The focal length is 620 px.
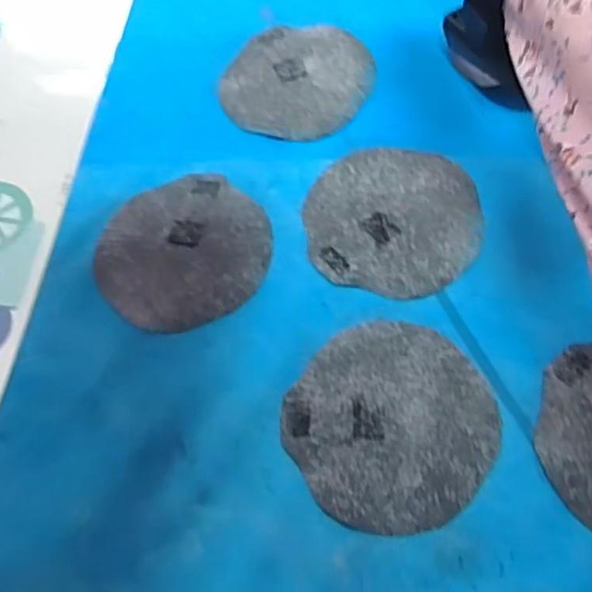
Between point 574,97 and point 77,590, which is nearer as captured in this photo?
point 574,97

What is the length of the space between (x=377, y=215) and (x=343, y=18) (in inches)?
9.54

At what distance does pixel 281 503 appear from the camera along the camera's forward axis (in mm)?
430

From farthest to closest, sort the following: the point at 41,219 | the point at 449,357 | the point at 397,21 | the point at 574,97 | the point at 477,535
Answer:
the point at 397,21 → the point at 449,357 → the point at 477,535 → the point at 41,219 → the point at 574,97

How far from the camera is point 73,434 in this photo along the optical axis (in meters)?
0.463

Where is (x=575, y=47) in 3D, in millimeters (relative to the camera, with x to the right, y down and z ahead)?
(129, -115, 285)

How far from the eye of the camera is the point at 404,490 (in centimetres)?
42.2

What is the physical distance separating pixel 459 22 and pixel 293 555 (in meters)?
0.360

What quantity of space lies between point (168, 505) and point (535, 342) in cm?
29.1

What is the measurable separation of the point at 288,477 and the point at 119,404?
0.141 meters

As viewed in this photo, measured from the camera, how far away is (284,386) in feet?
1.527

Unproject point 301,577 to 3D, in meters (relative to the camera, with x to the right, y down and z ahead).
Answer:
(0.004, 0.184, 0.407)

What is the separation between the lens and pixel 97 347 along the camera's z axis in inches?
19.49

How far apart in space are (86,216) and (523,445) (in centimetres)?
39.8

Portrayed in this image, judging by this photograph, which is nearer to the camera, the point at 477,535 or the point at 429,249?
the point at 477,535

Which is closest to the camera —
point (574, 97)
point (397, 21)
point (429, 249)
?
point (574, 97)

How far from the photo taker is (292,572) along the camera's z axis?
0.409m

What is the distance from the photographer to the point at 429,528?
40.9 centimetres

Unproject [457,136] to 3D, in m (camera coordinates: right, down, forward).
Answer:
(0.143, -0.141, 0.549)

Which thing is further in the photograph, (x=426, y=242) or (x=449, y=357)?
(x=426, y=242)

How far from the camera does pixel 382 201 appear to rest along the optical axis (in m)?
0.533

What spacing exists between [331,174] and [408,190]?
0.070 meters

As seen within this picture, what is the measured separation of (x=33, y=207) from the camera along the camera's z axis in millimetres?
330
